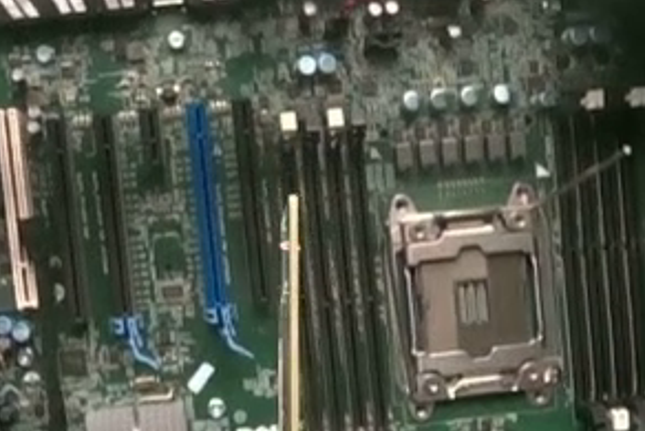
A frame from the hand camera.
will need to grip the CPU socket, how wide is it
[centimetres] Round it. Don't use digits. seven centimetres
